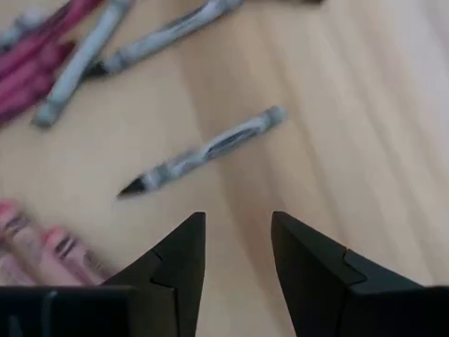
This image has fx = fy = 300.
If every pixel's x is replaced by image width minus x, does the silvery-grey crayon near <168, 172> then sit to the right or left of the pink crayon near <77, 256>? Left.
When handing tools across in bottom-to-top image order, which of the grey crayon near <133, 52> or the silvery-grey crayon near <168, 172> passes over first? The silvery-grey crayon.
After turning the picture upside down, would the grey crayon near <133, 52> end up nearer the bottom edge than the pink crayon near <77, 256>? Yes.
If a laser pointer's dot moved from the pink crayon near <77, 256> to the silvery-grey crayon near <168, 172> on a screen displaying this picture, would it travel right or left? Right.
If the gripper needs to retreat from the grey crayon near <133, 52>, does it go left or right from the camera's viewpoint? Right.
